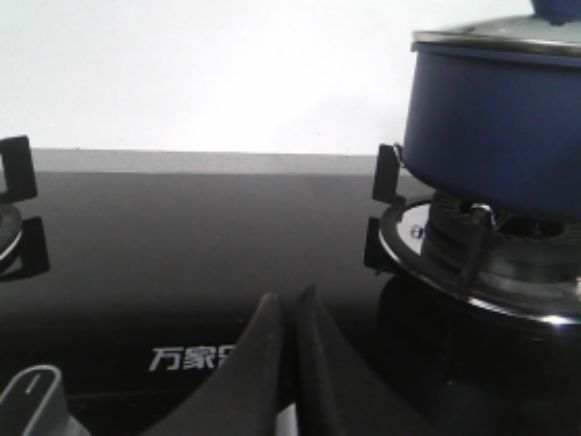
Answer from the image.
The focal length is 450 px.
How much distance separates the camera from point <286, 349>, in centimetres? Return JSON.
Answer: {"estimate_cm": 9.9}
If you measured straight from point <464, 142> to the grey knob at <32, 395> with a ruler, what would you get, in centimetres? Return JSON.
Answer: {"estimate_cm": 23.6}
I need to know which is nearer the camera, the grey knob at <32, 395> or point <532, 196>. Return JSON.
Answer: {"estimate": "grey knob at <32, 395>"}
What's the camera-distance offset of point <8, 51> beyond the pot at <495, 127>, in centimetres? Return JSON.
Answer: {"estimate_cm": 24.1}
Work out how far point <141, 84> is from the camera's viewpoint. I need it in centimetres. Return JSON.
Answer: {"estimate_cm": 50.9}
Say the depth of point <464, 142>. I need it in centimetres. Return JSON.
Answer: {"estimate_cm": 25.3}
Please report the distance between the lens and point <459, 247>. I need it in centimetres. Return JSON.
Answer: {"estimate_cm": 29.3}
